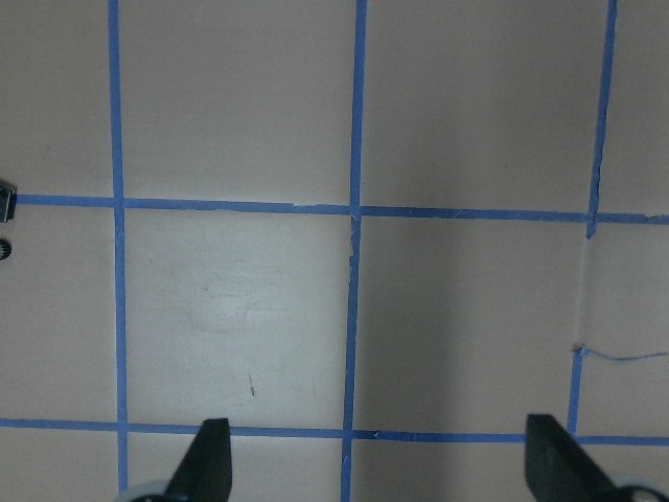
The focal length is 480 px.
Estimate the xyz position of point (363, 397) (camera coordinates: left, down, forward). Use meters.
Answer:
(-0.025, 0.157, 0.513)

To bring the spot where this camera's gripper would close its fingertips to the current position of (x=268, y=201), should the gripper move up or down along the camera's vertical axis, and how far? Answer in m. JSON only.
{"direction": "up", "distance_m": 0.108}

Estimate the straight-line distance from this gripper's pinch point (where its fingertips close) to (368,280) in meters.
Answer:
0.339

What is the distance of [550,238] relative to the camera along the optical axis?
1.622ft

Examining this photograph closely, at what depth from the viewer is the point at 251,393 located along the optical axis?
1.678ft

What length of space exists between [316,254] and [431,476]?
0.895 ft

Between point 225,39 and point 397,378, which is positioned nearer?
point 225,39

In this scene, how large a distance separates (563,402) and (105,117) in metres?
0.556

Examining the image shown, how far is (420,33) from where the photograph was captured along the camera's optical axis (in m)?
0.467

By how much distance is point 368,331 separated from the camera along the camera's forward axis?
504mm

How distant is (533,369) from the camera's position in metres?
0.512

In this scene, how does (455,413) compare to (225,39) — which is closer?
(225,39)

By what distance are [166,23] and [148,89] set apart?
65mm

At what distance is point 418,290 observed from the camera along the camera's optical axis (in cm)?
50.0

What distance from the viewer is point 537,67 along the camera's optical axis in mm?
473

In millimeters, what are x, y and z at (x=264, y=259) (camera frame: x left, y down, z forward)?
(76, 10, 494)

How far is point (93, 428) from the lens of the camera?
514 mm

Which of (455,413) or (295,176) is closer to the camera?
(295,176)

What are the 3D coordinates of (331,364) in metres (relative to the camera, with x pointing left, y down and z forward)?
(0.008, 0.120, 0.508)

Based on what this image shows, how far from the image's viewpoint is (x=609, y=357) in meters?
0.512

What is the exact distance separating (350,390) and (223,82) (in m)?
0.339

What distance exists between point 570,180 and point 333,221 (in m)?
0.242

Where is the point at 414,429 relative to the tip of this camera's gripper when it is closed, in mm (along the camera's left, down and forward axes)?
(-69, 134, 358)

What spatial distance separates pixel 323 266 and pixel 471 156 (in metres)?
0.185

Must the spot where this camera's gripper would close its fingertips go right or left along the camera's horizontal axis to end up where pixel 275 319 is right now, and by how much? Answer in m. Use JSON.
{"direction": "left", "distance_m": 0.078}
